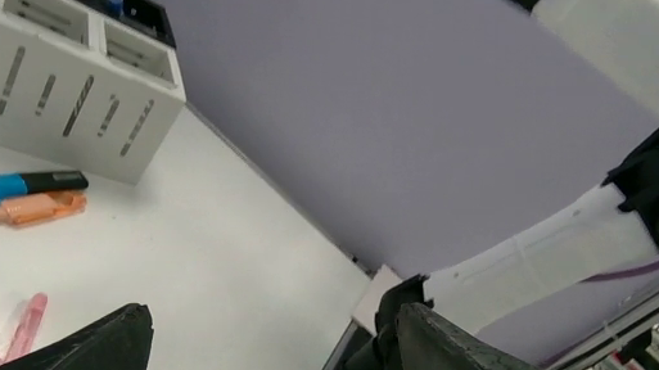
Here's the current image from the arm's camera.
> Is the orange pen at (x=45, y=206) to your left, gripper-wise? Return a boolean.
true
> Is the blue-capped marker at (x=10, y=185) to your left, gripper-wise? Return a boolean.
true
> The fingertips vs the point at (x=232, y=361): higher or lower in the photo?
higher
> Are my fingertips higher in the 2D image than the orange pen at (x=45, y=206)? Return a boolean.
false
